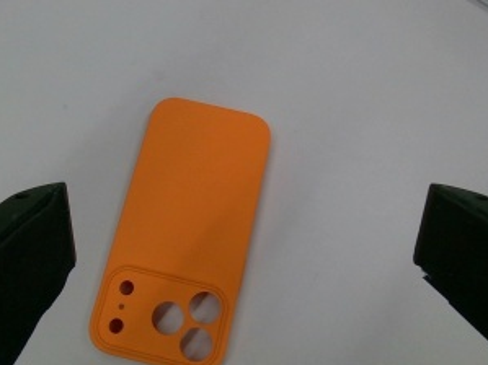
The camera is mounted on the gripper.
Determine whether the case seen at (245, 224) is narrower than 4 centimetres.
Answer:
no
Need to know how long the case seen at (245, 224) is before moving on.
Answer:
150 millimetres
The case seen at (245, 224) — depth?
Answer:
202 millimetres
